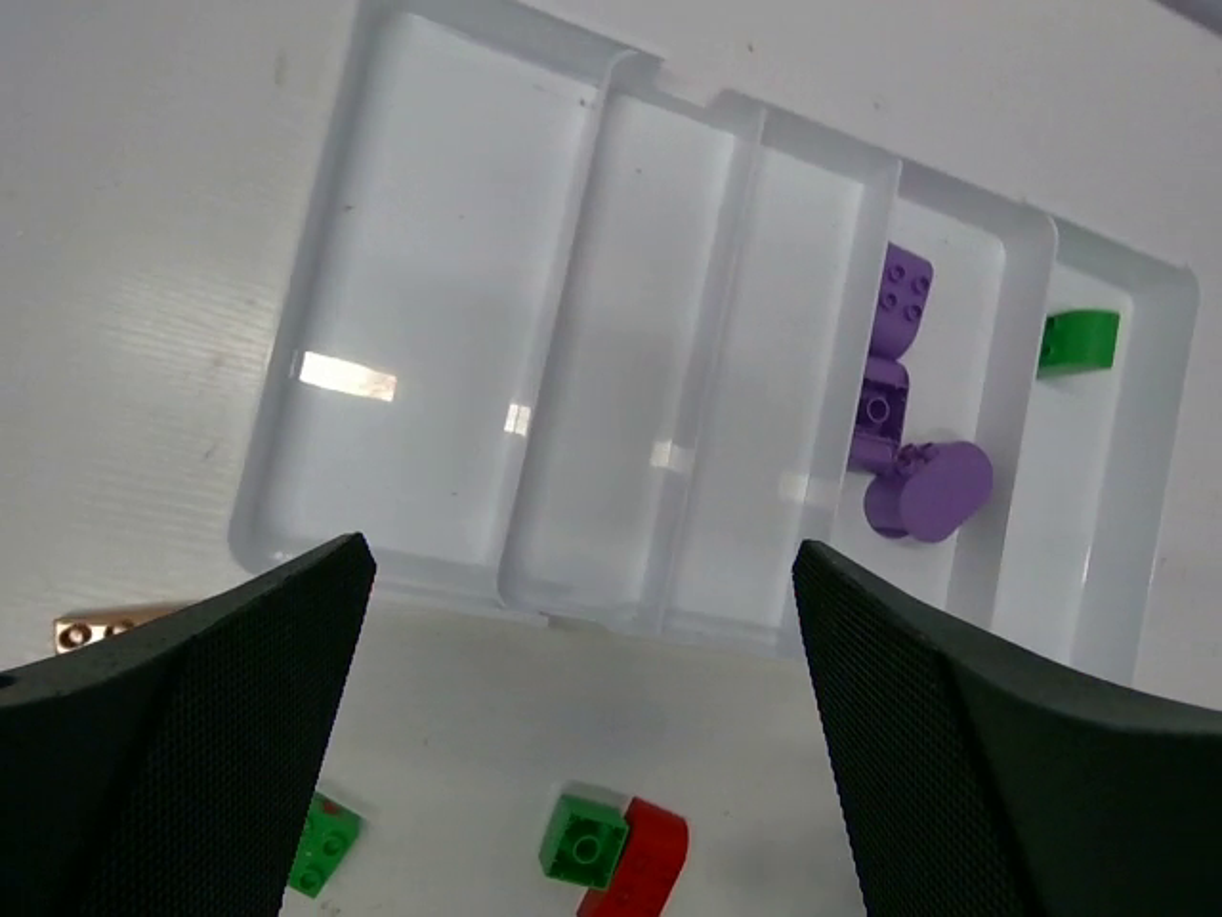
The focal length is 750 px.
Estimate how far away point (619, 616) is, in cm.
36.9
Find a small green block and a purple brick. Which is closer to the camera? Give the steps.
Small green block: pixel (587, 831), depth ≈ 34.6 cm
Purple brick: pixel (905, 285), depth ≈ 39.4 cm
Comparison: 34.6 < 39.4
Closer to the camera: small green block
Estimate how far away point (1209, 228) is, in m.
0.48
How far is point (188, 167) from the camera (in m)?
0.32
